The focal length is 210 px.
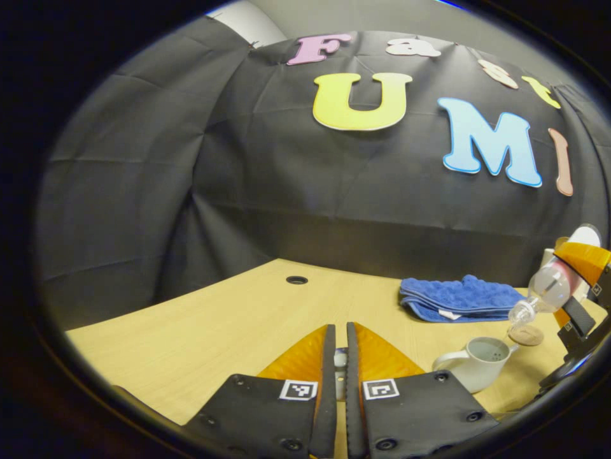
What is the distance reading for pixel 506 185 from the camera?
386 mm

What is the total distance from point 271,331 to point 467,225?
59.2 cm

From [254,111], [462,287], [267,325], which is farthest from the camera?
[254,111]

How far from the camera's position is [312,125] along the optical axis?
0.62 m

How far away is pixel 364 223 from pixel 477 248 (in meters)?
0.37

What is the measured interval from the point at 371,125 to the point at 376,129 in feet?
0.07

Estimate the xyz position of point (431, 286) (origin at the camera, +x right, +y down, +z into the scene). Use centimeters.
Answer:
(30.1, 15.8, 40.8)

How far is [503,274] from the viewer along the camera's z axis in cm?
40.8

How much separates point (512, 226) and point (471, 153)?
0.973 ft

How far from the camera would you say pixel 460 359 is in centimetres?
12.5

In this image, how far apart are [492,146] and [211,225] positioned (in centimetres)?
109.3

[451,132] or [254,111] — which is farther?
[254,111]

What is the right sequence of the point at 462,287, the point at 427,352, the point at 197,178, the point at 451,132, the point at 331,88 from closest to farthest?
the point at 427,352
the point at 462,287
the point at 451,132
the point at 331,88
the point at 197,178

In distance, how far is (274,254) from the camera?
0.75 m

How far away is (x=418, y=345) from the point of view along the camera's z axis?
0.24 meters

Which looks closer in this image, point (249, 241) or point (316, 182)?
point (316, 182)

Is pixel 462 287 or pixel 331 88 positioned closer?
pixel 462 287

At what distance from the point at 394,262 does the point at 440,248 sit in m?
0.15

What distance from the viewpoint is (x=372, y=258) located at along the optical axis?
0.60 meters

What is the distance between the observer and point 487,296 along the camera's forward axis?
12.27 inches

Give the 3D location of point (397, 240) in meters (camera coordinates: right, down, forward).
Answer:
(0.269, 0.037, 0.554)

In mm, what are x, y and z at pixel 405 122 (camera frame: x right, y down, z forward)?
(300, -398, 513)

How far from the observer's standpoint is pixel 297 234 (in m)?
0.69
